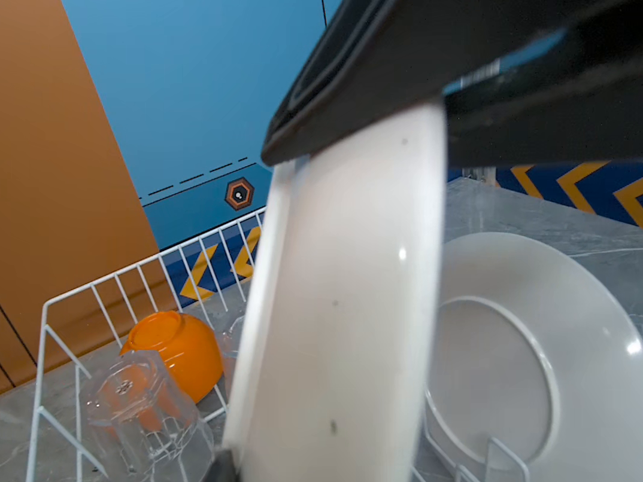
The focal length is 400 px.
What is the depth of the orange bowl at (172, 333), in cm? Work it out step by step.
Actual span ≈ 10.2 cm
Edge pixels: (139, 321), (221, 377)
Span in the image = √((221 - 139)² + (377 - 321)²) = 99 px
Depth = focal length × actual span / span in the image = 400 × 10.2 / 99 = 41.2 cm
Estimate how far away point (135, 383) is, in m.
0.301
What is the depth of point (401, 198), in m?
0.060
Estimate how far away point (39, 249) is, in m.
0.507
